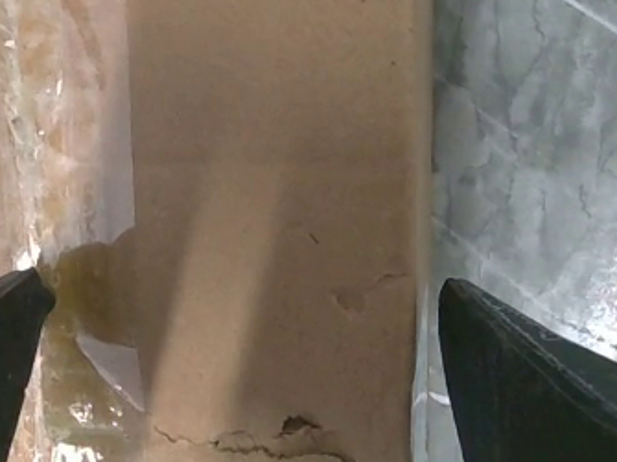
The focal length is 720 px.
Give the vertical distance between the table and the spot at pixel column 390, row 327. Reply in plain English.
Its height is 4.1 inches.
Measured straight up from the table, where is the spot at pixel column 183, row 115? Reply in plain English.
It's 4.0 inches up.
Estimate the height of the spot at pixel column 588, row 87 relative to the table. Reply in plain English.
Its height is 0.0 inches.
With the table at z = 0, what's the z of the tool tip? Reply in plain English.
The drop is 3.7 inches.
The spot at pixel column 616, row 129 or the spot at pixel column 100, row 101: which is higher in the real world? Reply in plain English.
It's the spot at pixel column 100, row 101.
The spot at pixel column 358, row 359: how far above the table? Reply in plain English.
Its height is 4.1 inches.
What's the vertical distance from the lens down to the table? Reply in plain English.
It's 9.2 inches up.
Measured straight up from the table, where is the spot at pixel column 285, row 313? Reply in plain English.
It's 4.1 inches up.
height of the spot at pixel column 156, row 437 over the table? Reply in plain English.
Its height is 4.0 inches.
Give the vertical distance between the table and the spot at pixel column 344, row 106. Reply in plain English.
It's 4.1 inches up.
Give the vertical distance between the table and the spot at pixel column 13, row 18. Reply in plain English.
Its height is 4.0 inches.
